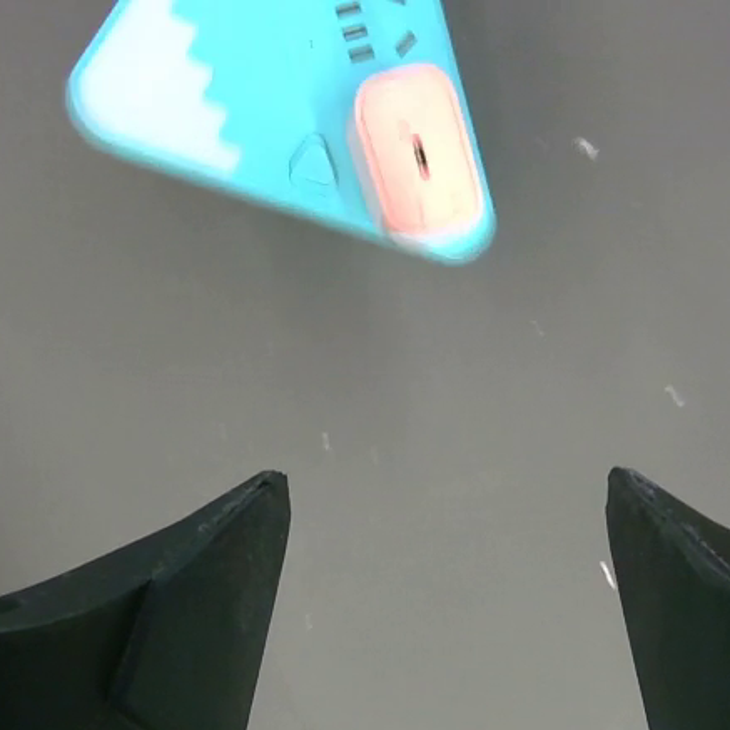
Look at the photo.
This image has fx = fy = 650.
Depth-wise, along the approach, the teal triangular power strip lies in front of the fingers by 11.8 cm.
I need to move sideways to line up with the teal triangular power strip, and the move is 6.8 cm left.
